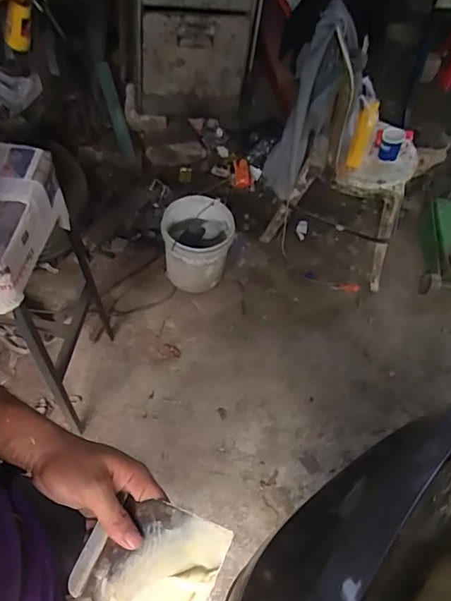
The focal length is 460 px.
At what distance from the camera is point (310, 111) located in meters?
1.698

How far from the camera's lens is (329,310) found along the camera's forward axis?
2.017 m

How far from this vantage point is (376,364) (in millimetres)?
1902

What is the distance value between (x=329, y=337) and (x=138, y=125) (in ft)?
4.754

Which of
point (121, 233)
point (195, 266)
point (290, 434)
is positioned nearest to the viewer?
point (290, 434)

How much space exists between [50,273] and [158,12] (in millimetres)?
1105

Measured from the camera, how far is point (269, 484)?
1.440 m

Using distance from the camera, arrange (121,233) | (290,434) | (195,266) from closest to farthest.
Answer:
1. (290,434)
2. (195,266)
3. (121,233)

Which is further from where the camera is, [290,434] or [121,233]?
[121,233]

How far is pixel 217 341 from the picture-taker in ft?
5.881

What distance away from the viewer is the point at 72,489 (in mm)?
350

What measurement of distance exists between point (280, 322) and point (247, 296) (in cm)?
17.7

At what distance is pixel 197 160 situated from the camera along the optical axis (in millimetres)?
2491

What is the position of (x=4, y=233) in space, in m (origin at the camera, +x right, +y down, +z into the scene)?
(-0.468, -0.122, 1.011)

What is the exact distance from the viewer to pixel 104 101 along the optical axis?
2.448 metres

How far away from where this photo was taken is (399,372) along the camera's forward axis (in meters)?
1.877

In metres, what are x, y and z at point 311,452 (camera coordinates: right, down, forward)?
(0.303, 0.546, 1.544)

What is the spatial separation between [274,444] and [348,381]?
44.6 centimetres

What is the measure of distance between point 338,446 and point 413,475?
100.6cm

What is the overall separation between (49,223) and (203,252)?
0.754 m

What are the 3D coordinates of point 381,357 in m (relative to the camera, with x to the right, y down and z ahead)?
(0.636, 0.263, 1.922)
